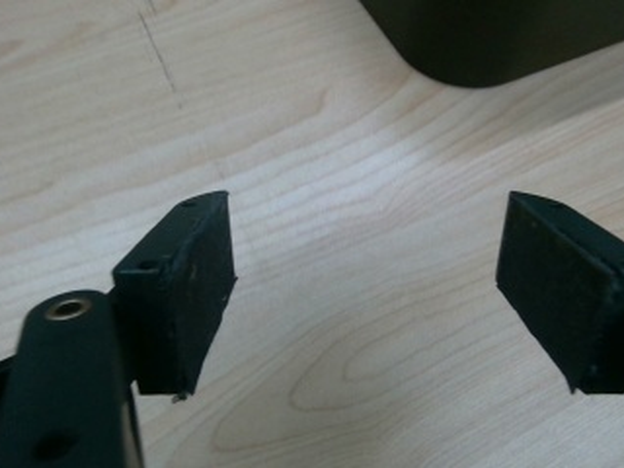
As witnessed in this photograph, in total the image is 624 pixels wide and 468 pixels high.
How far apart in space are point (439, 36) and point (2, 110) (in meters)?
0.21

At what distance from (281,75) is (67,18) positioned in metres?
0.12

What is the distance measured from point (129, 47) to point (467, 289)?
209 mm

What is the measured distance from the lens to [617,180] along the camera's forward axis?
19.4 centimetres

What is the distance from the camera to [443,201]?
189 mm

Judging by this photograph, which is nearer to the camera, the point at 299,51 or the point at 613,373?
the point at 613,373

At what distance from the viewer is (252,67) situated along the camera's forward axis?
22.3 cm

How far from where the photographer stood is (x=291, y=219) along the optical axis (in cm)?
18.6

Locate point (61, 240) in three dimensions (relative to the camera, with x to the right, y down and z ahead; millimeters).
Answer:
(-104, 3, 182)

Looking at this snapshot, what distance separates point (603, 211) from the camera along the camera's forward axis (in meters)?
0.19

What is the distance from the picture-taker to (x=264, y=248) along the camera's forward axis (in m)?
0.18

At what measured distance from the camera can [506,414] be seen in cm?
15.2

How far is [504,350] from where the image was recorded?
0.16m

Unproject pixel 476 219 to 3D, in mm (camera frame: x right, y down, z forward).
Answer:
(74, -7, 186)

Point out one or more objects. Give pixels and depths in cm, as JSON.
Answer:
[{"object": "box", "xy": [509, 38], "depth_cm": 18.7}]

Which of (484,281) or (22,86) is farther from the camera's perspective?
(22,86)

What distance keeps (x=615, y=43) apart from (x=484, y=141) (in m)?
0.11
